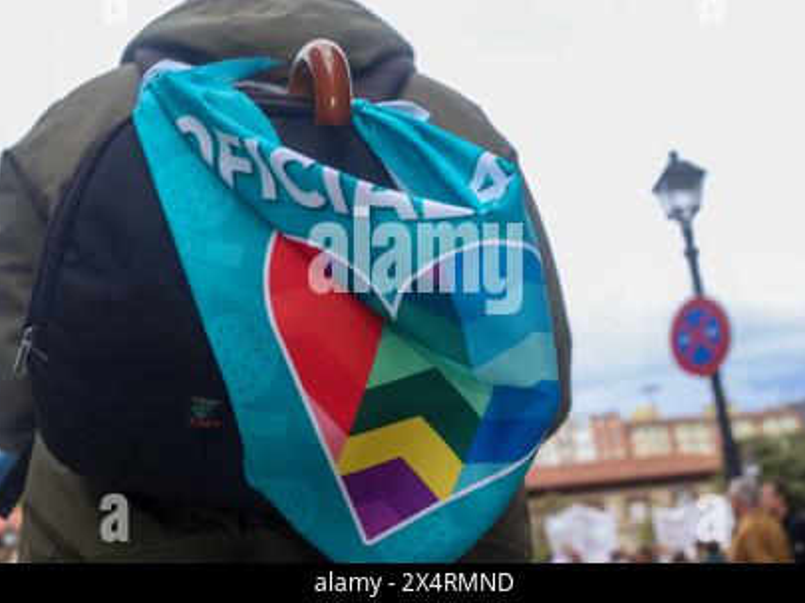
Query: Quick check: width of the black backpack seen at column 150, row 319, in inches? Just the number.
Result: 14.1
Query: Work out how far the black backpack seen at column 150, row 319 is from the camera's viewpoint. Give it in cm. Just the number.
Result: 116.7
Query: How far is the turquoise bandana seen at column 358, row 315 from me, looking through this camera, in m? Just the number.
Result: 1.190
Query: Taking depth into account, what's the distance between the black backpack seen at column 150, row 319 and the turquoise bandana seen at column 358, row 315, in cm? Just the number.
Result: 17.6
